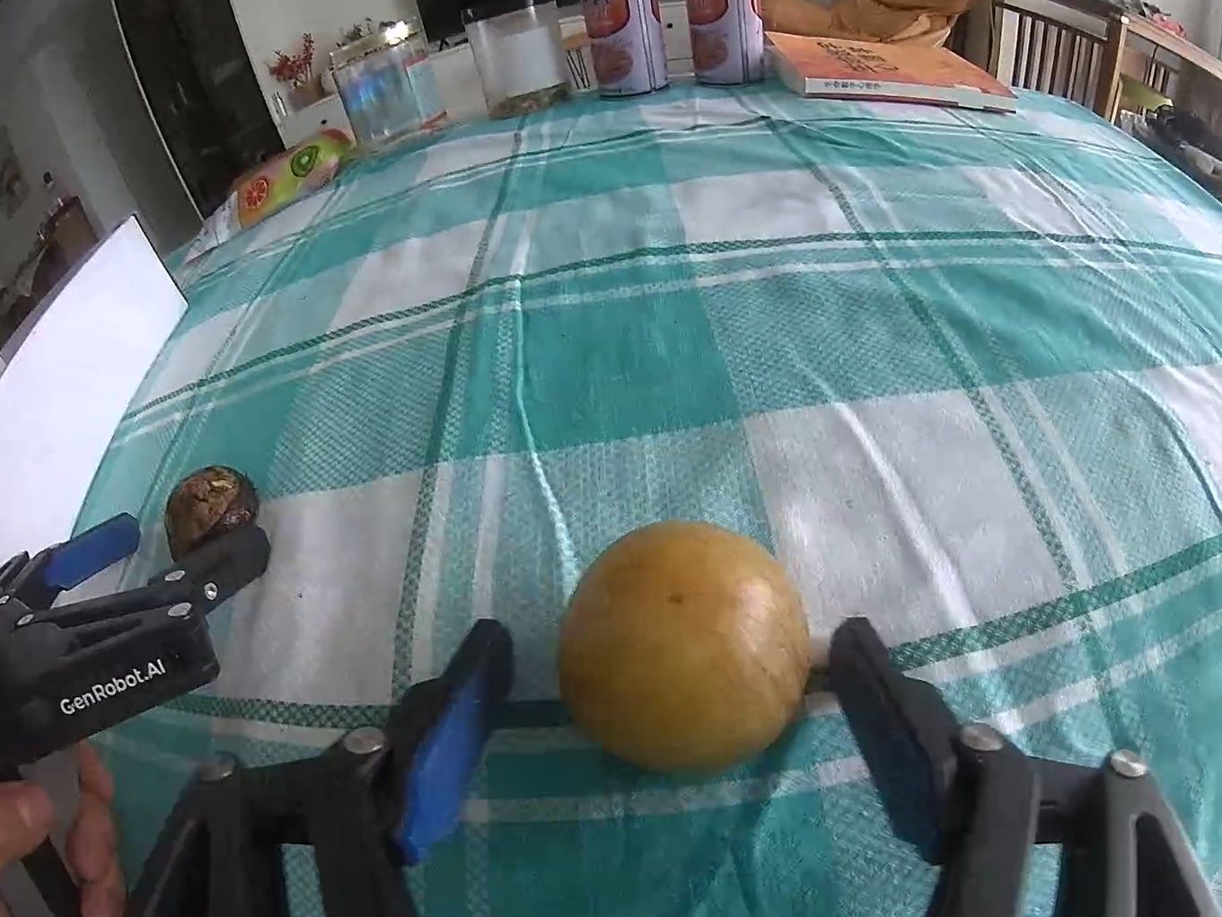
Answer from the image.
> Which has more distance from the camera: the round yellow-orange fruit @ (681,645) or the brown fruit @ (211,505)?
the brown fruit
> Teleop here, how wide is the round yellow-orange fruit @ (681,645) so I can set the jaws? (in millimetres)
45 millimetres
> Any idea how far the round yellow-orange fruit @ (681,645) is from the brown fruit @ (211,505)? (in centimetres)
17.2 centimetres
